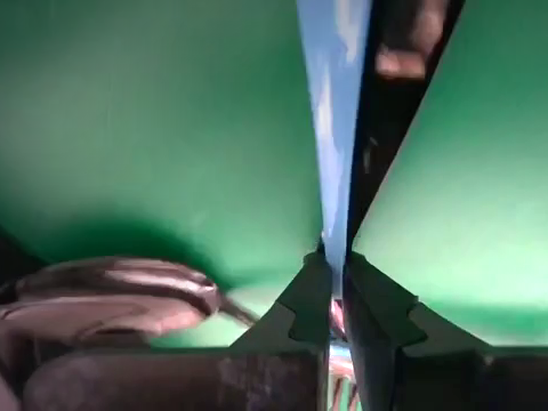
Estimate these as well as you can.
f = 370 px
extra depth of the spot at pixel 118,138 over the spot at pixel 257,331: 4 centimetres.
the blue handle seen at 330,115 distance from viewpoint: 9 centimetres.
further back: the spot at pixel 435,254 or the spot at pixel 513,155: The spot at pixel 435,254.
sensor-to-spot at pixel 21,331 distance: 13 centimetres.
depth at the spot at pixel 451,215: 10 centimetres.
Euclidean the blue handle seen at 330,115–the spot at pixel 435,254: 6 centimetres.
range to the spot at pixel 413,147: 9 centimetres.
